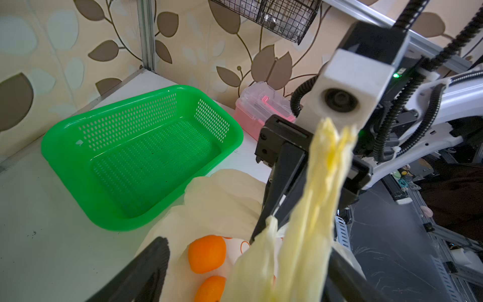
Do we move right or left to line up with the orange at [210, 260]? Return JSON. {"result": "left"}
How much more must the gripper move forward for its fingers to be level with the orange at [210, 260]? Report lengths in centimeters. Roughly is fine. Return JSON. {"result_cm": 12}
